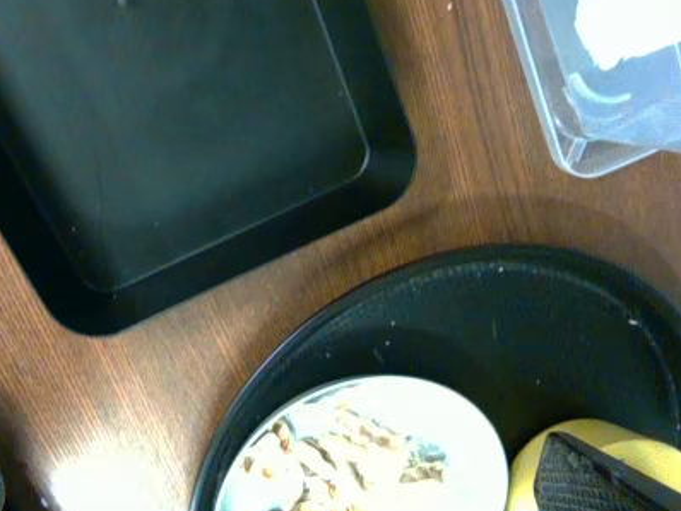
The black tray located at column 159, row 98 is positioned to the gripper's left.
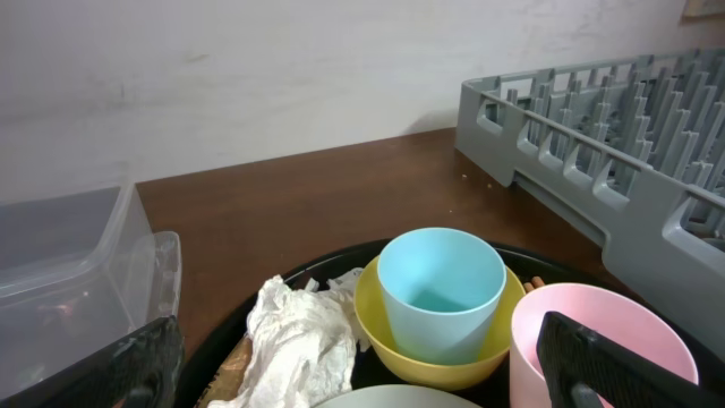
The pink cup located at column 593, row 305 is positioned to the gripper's right.
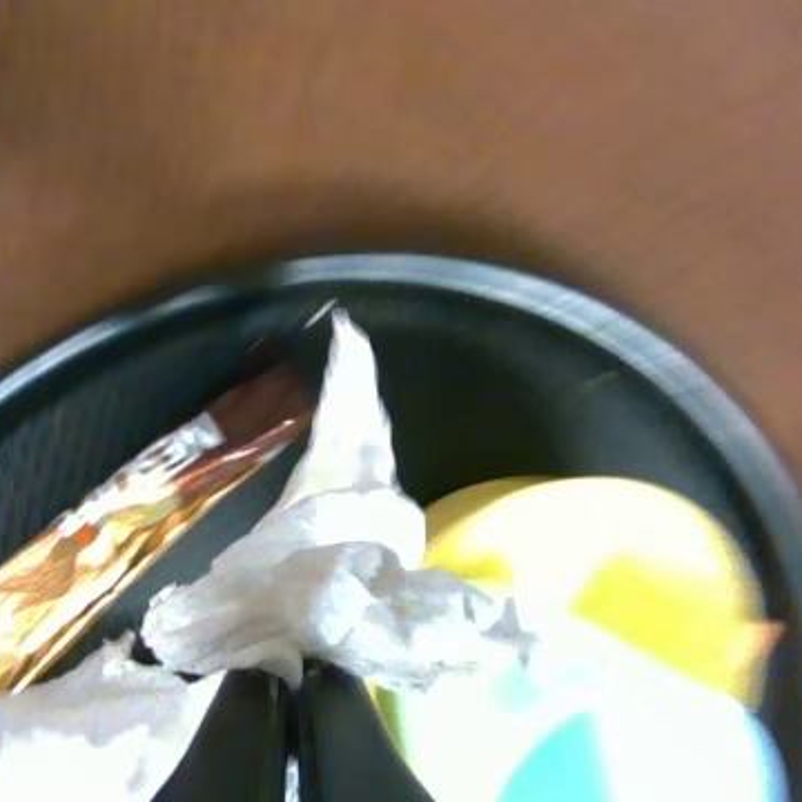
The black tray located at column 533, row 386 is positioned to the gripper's right.
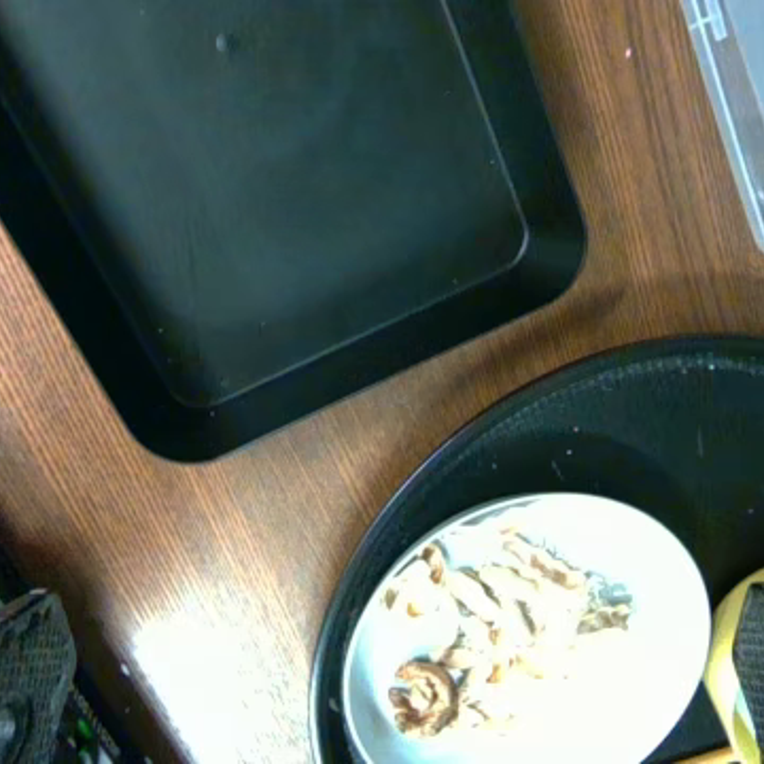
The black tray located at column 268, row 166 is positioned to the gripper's left.
